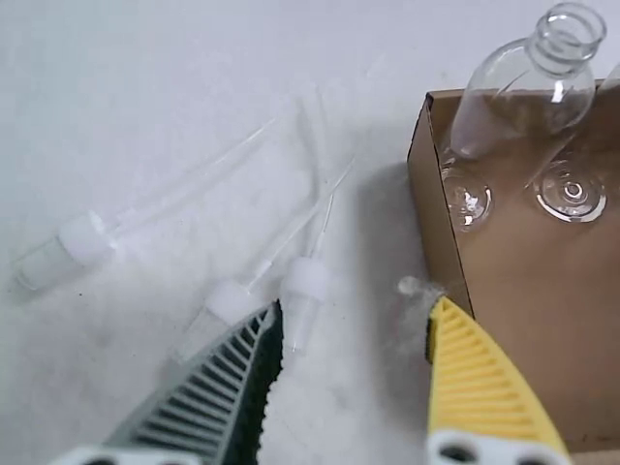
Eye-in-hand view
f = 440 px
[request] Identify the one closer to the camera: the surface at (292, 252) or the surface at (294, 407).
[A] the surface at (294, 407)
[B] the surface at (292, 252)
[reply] [A]
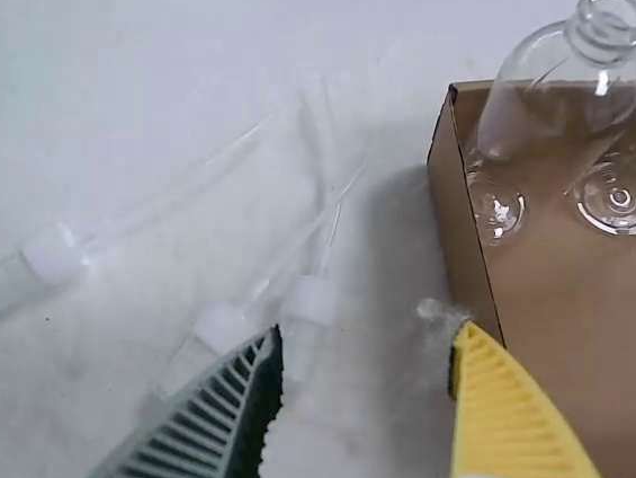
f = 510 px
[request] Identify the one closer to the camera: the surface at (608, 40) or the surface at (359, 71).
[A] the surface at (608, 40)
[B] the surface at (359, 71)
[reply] [A]
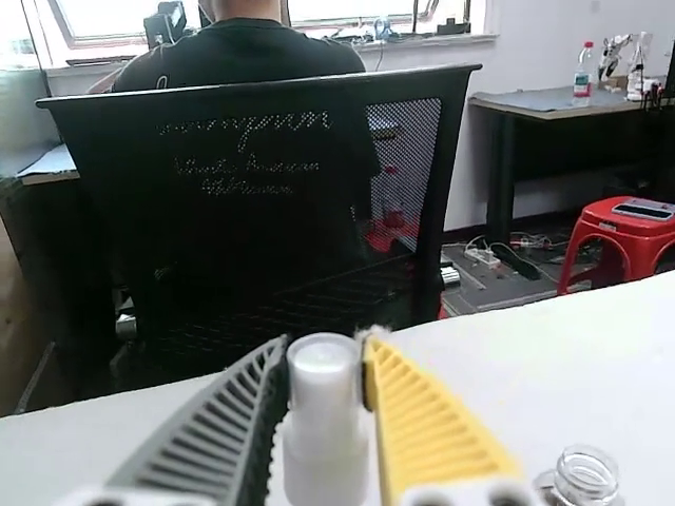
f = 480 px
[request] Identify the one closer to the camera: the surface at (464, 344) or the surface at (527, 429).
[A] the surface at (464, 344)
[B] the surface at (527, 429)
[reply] [B]
